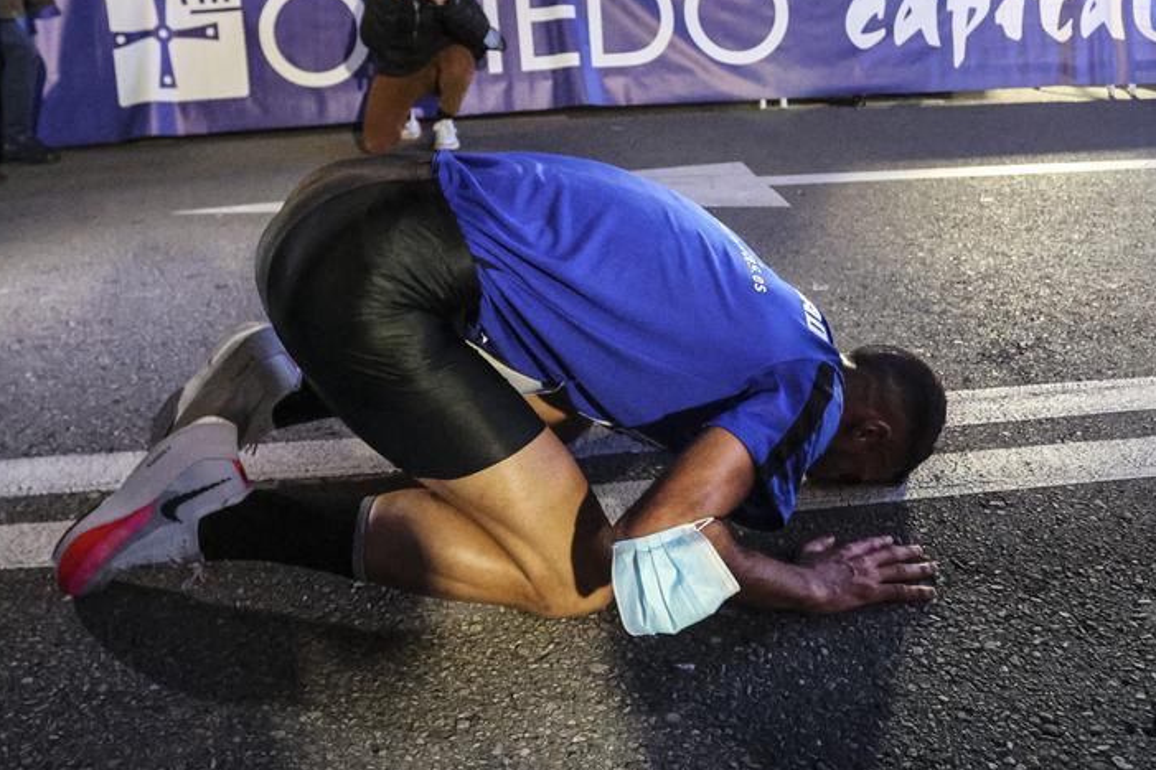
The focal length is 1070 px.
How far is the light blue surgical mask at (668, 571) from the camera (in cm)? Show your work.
Endpoints: (617, 606), (736, 577)
Physical size ~ 18.4 cm
Apparent size = sqrt((736 - 617)**2 + (606 - 577)**2) = 122 px
Distance = focal length * physical size / apparent size = 1070 * 18.4 / 122 = 161.4 cm
